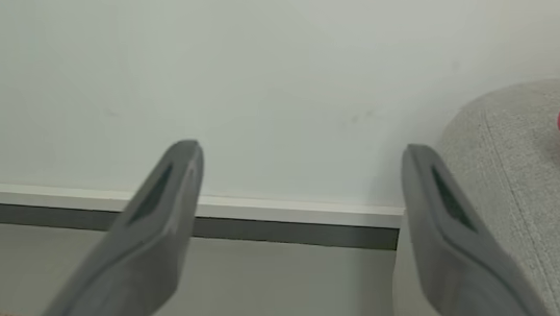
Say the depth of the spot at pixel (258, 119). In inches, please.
23.2
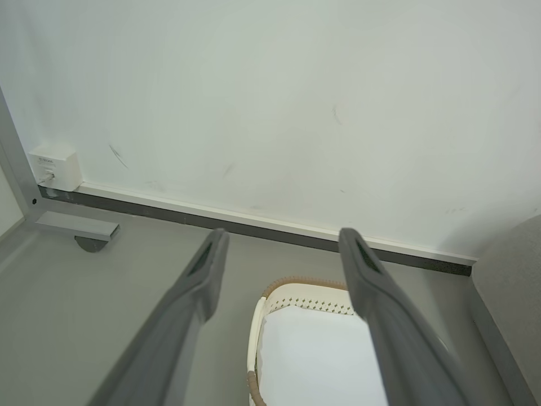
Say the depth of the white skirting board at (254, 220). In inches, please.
28.8
